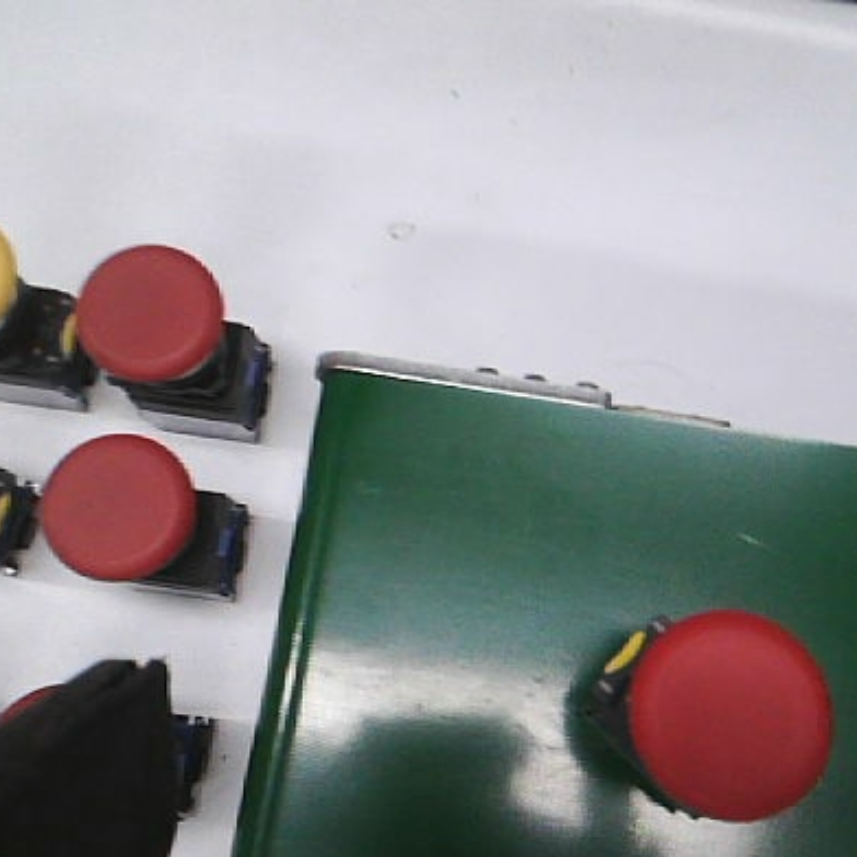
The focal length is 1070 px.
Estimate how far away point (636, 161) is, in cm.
38.1
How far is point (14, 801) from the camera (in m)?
0.075
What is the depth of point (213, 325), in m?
0.281
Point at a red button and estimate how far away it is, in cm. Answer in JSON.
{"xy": [726, 695], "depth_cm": 18.9}
